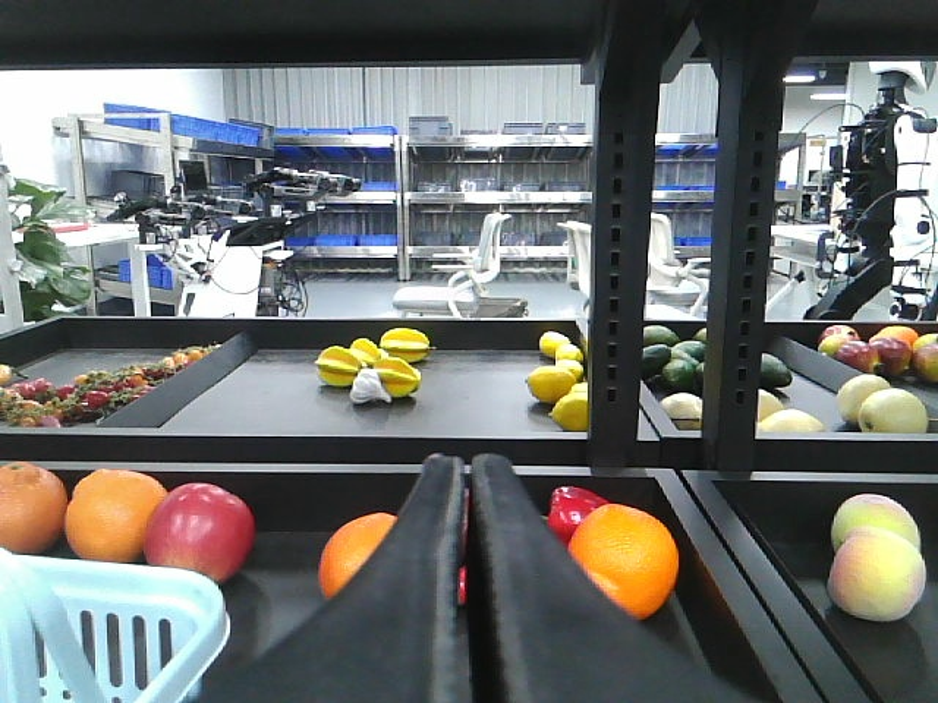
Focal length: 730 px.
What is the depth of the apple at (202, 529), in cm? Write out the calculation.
Actual size: about 9.0 cm
Edges: (153, 516), (252, 543)
Size in the image = sqrt((252 - 153)^2 + (543 - 516)^2) = 103 px
Distance from the camera = focal length * actual size / size in the image = 730 * 9.0 / 103 = 63.8 cm
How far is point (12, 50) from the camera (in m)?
1.09
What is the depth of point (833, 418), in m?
1.18
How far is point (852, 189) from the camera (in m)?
2.43
